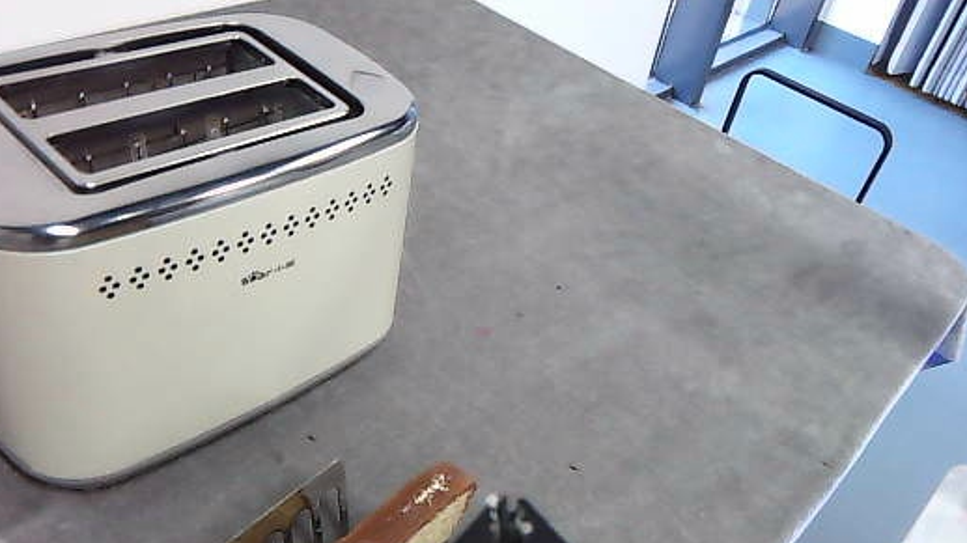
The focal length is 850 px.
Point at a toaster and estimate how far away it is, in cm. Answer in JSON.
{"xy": [152, 215], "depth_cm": 36.7}
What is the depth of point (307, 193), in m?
0.424
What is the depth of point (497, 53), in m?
0.984
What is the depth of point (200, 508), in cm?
46.9
